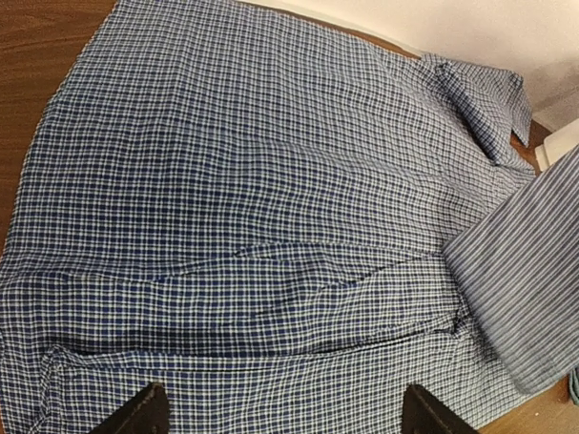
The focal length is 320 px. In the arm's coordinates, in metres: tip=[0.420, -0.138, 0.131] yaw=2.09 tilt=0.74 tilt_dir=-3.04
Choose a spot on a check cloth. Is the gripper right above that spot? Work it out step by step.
Check cloth: at (249, 181)
Going straight down, the gripper lands at: (226, 361)
Offset right in the image ~ 0.014 m
Offset up in the image ~ 0.122 m
Image right, in the arm's axes = (cos(yaw), sin(yaw)) = (cos(2.09), sin(2.09)) = (-0.496, 0.868)
Image up, in the arm's axes = (-sin(yaw), cos(yaw)) = (-0.868, -0.496)
Move = offset right * image right + offset up * image up = 0.014 * (-0.496, 0.868) + 0.122 * (-0.868, -0.496) = (-0.113, -0.048) m
Goal = tip + move = (0.420, -0.138) + (-0.113, -0.048) = (0.307, -0.186) m
Distance to move = sqrt((-0.113)**2 + (-0.048)**2) = 0.123 m
Lined up (within 0.02 m)? 0.123 >= 0.02, so no
